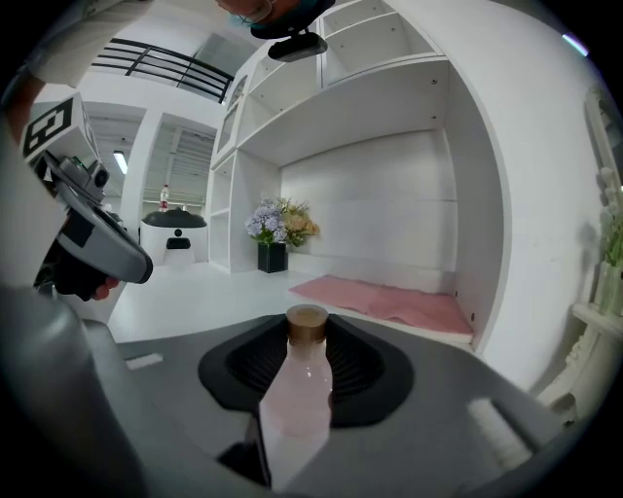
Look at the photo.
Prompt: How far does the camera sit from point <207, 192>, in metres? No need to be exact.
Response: 1.44 m

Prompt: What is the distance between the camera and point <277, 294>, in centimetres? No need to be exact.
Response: 36 cm

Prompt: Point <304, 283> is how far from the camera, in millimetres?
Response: 411 mm

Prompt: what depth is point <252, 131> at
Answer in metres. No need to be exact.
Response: 0.51 m

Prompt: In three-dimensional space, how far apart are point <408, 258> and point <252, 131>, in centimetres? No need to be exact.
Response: 75 cm

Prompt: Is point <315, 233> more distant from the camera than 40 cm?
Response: Yes

